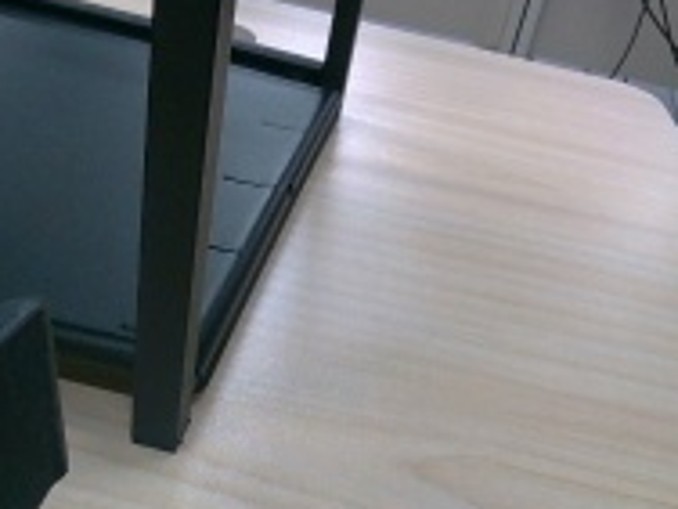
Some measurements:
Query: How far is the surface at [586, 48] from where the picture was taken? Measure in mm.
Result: 933
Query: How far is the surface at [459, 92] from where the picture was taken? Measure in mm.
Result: 318
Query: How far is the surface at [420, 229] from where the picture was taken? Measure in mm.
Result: 217
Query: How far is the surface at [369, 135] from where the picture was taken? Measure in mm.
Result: 263
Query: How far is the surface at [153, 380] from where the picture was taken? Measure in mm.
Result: 128
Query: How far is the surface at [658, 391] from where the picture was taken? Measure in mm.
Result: 175
